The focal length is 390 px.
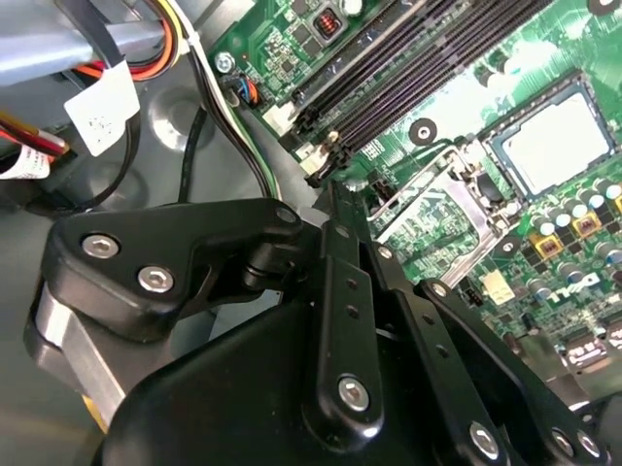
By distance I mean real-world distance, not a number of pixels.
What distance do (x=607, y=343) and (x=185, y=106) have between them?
0.257 m

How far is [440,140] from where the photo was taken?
16.4 centimetres

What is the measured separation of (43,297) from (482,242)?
0.168 meters

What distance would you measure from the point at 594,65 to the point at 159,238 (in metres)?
0.168

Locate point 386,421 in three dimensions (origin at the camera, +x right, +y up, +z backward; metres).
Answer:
(0.014, -0.035, -0.070)

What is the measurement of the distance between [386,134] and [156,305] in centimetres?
12.5

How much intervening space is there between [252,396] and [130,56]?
116mm

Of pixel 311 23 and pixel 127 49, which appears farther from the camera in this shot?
pixel 311 23

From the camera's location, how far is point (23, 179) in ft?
0.390

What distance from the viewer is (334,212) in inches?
5.27

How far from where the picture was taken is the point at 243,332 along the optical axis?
0.076 m

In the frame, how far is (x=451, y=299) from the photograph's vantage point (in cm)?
11.5

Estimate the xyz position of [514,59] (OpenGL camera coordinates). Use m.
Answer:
(0.078, 0.065, -0.145)

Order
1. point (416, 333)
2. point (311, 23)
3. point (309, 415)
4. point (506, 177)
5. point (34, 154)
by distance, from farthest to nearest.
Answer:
point (506, 177) > point (311, 23) > point (34, 154) > point (416, 333) > point (309, 415)

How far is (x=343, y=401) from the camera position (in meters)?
0.062

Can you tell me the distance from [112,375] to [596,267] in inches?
8.73

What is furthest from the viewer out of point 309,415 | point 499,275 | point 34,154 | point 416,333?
point 499,275

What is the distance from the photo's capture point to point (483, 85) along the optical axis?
0.497 feet

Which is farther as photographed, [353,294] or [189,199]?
[189,199]

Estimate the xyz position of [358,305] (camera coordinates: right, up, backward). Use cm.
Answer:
(1.1, -1.7, -8.8)

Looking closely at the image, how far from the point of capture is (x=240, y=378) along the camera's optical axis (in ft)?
0.215

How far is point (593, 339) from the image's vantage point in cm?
21.4

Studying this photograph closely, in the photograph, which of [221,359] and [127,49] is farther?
[127,49]
